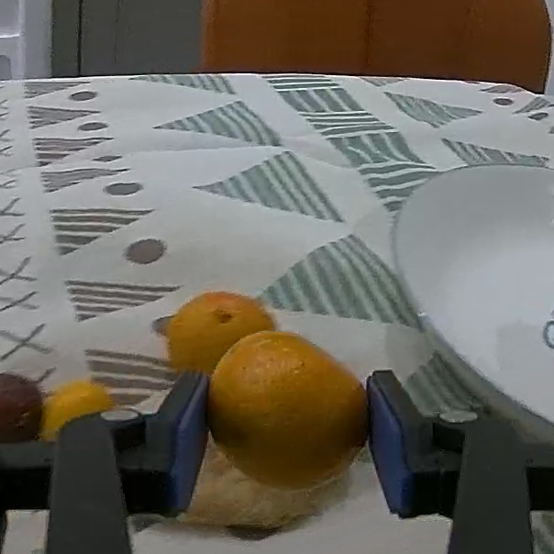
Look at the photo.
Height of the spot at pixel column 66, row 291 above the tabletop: 0 centimeters
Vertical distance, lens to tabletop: 19 centimeters
